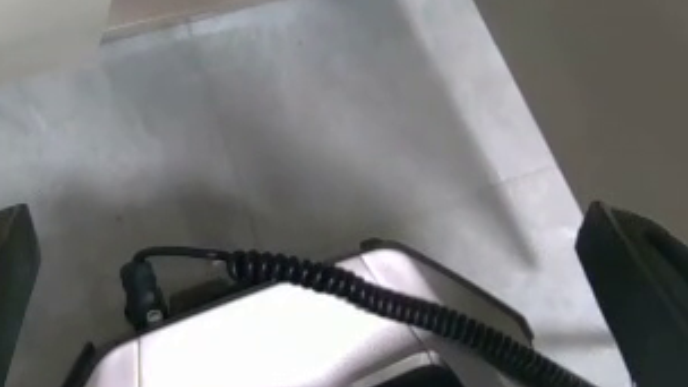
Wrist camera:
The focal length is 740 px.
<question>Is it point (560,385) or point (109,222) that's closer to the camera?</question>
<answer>point (560,385)</answer>
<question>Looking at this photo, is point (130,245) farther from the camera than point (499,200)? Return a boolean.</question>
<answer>False</answer>
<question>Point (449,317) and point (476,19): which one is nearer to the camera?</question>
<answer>point (449,317)</answer>
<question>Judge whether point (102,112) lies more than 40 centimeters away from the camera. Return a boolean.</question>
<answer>True</answer>
